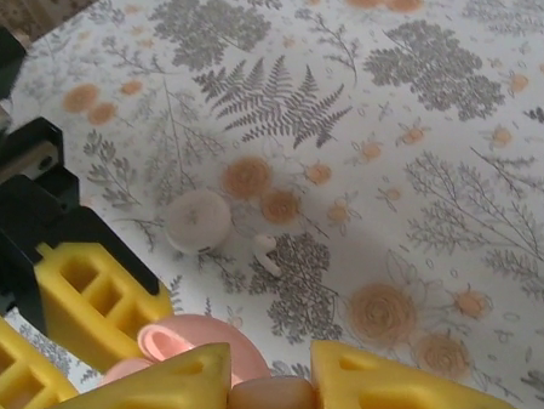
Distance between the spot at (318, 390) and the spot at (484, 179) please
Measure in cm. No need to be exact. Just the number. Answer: 29
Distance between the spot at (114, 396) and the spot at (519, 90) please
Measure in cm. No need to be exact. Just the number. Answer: 39
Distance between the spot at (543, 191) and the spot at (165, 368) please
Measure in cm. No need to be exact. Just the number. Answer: 31
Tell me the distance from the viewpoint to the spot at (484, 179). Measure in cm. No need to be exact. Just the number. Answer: 33
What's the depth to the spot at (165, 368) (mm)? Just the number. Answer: 80
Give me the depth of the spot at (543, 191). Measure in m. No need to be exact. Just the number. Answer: 0.32
